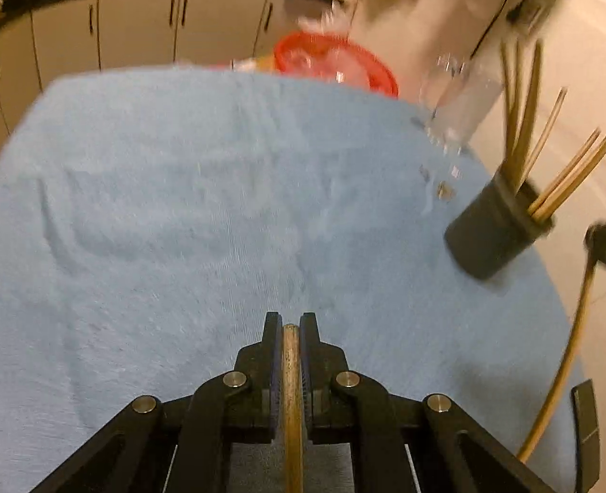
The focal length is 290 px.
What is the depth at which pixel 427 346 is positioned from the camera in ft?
0.666

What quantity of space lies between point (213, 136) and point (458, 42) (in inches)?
26.43

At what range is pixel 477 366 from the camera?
0.205m

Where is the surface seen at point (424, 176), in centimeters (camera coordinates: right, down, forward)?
(15.1, -8.7, 33.7)

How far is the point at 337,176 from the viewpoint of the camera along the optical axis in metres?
0.281

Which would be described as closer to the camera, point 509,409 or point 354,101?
point 509,409

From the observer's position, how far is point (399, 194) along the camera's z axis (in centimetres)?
29.7

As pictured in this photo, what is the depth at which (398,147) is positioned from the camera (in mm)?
359

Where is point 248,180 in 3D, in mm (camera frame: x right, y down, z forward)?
(-46, -56, 244)

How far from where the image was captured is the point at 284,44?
1.998ft

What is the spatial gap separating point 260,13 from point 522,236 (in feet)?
4.204

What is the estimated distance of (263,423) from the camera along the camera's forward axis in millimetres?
66

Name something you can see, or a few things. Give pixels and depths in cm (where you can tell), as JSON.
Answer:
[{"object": "blue towel", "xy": [160, 213], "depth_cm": 20.0}, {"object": "dark chopstick", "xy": [292, 429]}, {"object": "red basket", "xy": [337, 60], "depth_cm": 55.8}]

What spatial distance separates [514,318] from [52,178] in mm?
475

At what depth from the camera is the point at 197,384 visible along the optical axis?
5.71 inches

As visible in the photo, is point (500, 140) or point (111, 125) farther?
point (500, 140)

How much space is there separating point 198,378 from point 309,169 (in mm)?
207

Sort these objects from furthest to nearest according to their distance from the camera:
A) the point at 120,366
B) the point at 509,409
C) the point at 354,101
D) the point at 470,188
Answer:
the point at 354,101
the point at 470,188
the point at 509,409
the point at 120,366
